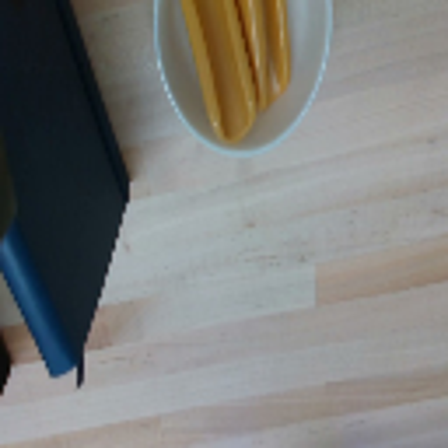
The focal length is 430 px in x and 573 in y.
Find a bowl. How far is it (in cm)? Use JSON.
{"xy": [309, 22], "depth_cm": 29.9}
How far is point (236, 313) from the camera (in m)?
0.40
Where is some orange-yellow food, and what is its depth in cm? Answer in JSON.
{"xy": [218, 40], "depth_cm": 27.9}
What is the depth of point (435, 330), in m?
0.41
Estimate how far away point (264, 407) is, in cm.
44.8
